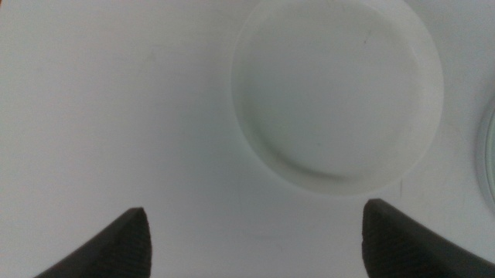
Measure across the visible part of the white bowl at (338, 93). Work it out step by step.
Physical span ~ 19.0 cm
Edge pixels: (232, 98), (443, 98)
Apparent span = 443 - 232 = 211 px
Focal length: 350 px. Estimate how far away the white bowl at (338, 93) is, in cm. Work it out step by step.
Distance from the camera = focal length * physical span / apparent span = 350 * 19.0 / 211 = 31.5 cm
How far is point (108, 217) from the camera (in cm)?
27.0
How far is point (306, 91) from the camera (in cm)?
30.1
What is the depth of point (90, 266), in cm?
8.0
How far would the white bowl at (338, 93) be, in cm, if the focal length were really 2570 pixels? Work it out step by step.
Distance from the camera = focal length * physical span / apparent span = 2570 * 19.0 / 211 = 231.4 cm
